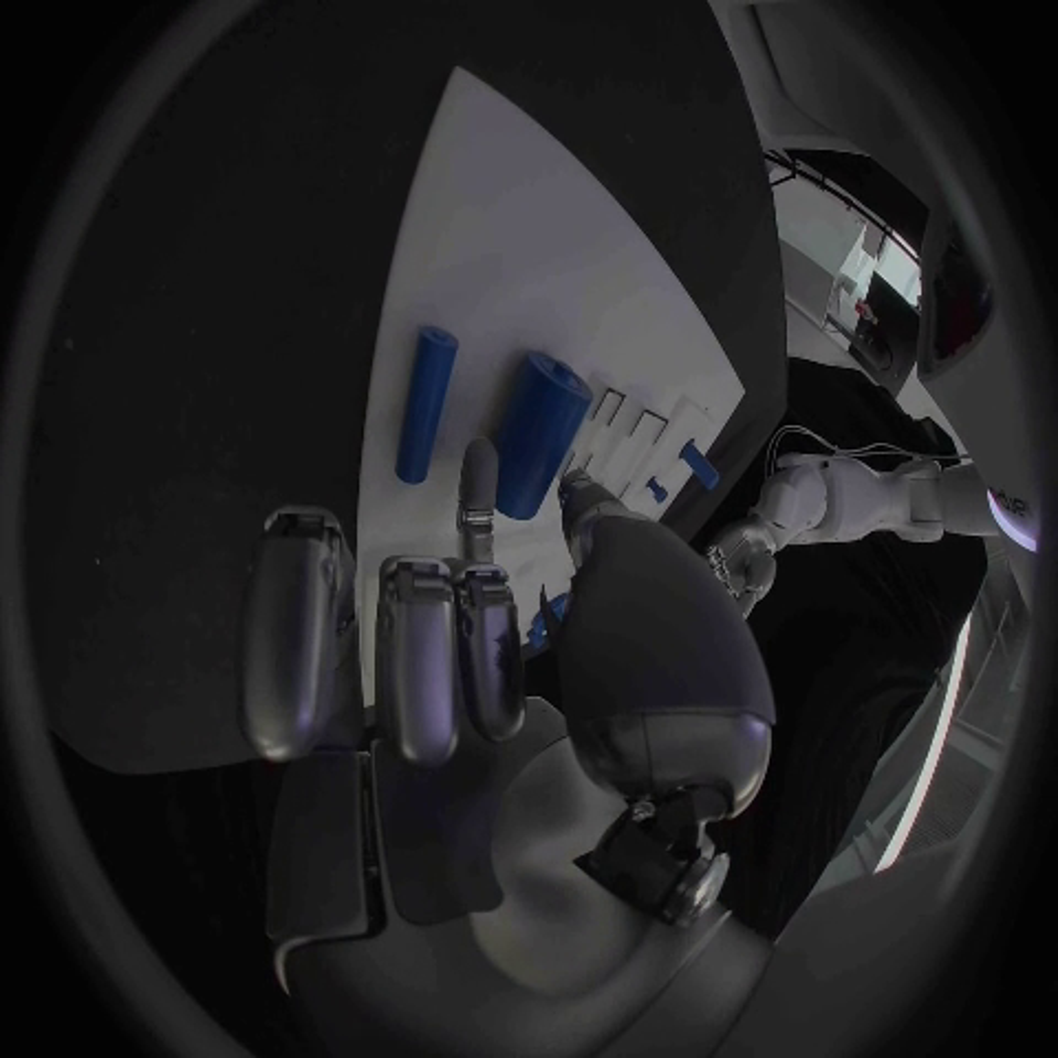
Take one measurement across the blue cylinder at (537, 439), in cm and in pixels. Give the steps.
Physical span ≈ 2.9 cm
Edges: (502, 423), (566, 454)
Span in the image = √((566 - 502)² + (454 - 423)²) = 71 px
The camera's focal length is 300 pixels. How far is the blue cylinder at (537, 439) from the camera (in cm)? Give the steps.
Distance = focal length · physical span / span in the image = 300 · 2.9 / 71 = 12.3 cm
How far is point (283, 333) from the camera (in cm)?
6.7
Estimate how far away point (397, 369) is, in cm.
9.3
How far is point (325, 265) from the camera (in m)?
0.062
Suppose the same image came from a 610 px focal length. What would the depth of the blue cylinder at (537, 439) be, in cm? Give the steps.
Distance = focal length · physical span / span in the image = 610 · 2.9 / 71 = 24.9 cm
